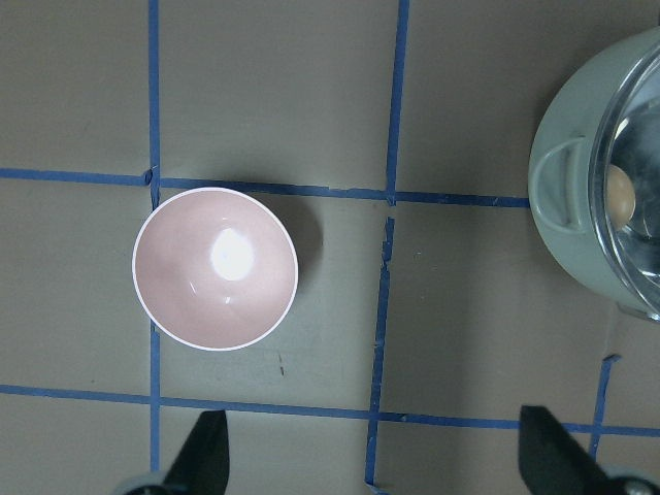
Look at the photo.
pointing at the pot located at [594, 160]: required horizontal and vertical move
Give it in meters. Right by 0.173 metres, up by 0.100 metres.
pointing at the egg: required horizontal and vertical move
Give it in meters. Right by 0.224 metres, up by 0.072 metres.
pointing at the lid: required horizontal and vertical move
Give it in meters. Right by 0.232 metres, up by 0.092 metres.
